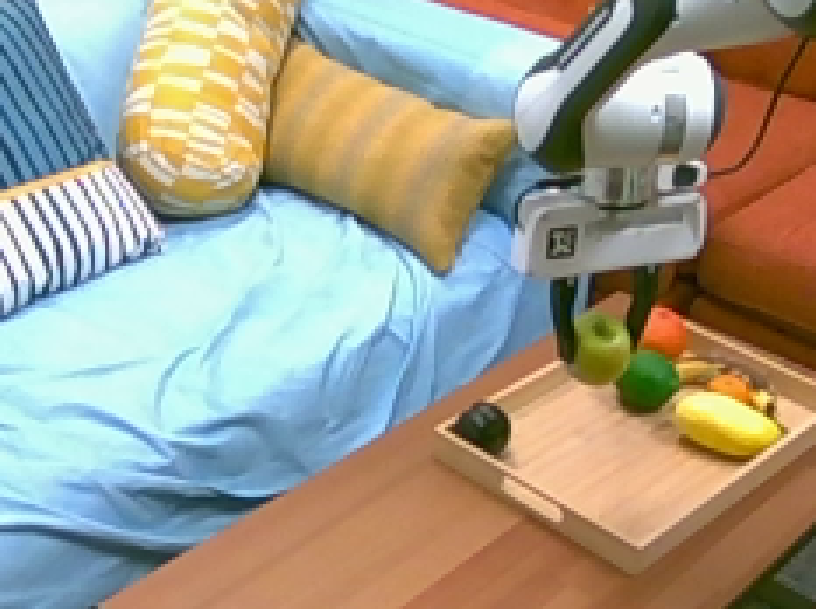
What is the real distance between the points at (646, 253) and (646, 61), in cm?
32.8
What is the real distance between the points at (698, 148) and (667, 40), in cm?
18.8
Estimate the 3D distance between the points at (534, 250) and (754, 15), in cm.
36.7
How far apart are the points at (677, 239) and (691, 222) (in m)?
0.021
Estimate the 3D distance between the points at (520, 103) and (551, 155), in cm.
5.6
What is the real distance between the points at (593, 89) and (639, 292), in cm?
33.7
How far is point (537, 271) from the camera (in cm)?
131.9
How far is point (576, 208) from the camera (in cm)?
130.5
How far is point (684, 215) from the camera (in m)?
1.357
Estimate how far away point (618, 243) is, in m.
1.339
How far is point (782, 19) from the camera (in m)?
0.982
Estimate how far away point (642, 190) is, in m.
1.293
